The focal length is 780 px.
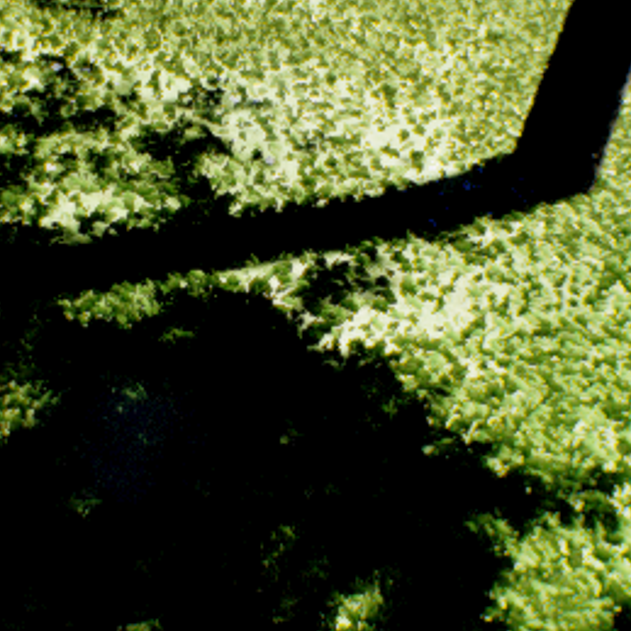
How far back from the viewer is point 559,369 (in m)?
5.70

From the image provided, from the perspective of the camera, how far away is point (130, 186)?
18.8 ft

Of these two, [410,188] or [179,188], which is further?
[410,188]

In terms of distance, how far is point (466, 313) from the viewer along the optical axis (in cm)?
592

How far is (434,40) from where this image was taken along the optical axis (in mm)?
10704

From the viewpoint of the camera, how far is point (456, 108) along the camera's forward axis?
894 centimetres

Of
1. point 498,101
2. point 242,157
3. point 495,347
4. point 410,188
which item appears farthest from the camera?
point 498,101

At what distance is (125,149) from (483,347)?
322 cm

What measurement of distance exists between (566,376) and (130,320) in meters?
2.97

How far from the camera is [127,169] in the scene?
6.04m

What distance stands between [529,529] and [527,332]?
186cm

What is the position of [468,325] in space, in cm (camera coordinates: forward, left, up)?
(575, -105, -4)

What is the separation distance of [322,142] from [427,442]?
3.61m

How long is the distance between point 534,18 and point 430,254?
27.6 ft

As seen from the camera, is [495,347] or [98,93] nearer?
[495,347]

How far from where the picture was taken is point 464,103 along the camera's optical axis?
933cm

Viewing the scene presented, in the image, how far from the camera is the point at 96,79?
701cm

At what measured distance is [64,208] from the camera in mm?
5391

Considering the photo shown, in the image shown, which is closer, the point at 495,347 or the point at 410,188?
the point at 495,347

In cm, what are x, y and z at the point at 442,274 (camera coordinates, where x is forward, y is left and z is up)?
(624, -95, 36)

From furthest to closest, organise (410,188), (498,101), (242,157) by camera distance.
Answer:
(498,101) > (410,188) > (242,157)

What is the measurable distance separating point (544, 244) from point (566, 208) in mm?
876

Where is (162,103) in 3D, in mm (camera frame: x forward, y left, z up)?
(7174, 1481, 2047)
